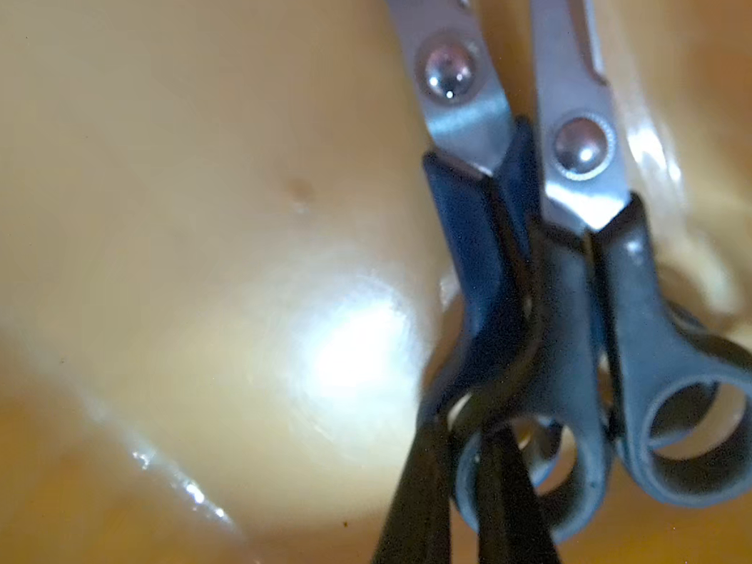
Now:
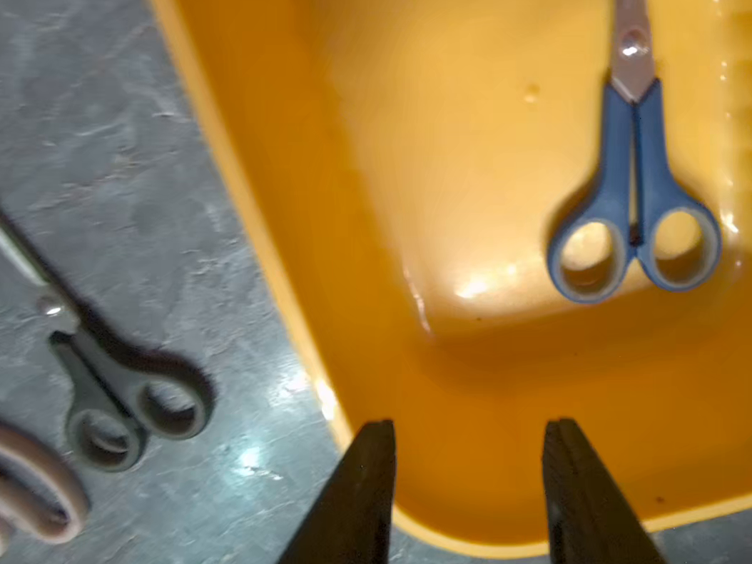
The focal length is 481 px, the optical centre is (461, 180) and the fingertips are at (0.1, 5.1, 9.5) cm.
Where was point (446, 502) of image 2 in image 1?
out of view
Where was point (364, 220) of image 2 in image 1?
[77, 465]
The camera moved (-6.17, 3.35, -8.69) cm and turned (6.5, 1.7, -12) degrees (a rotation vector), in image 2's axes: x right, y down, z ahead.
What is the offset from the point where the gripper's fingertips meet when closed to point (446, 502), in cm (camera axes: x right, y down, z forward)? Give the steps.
Same point in image 1: out of view, so can't triangulate
Depth by eye ≈ 15.6 cm
Right of the camera ≈ -0.5 cm
Down from the camera ≈ 9.8 cm
Offset = (right, down, depth) − fingertips = (-0.5, 9.8, 15.6) − (0.1, 5.1, 9.5) = (-0.6, 4.7, 6.1) cm
Is that point where the fingertips would close? no
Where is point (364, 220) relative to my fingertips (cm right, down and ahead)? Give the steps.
Same point in image 1: (77, 465)
Lens distortion: small
With the camera's turn undone = (77, 465) rotated by (-6.5, -1.7, 12) degrees = (-37, 454)
Disparity in x = -37 − 364 = -401 px
Pixels from centre = -37 − 461 = -498 px
Depth = (focal length × move right − pixels from centre × move ahead) / disparity = (481 × (-6.17) − (-498) × (-8.69)) / (-401) = (-2967.77 − 4327.62) / (-401) = -7295.39 / (-401) = 18.2 cm
Right of the camera = (x − centre x) × depth / focal length = (364 − 461) × 18.2 / 481 = -3.7 cm
Down from the camera = (y − centre y) × depth / focal length = (220 − 180) × 18.2 / 481 = 1.5 cm
Offset = (right, down, depth) − fingertips = (-3.7, 1.5, 18.2) − (0.1, 5.1, 9.5) = (-3.8, -3.6, 8.7) cm
Is that point where the fingertips would close? no
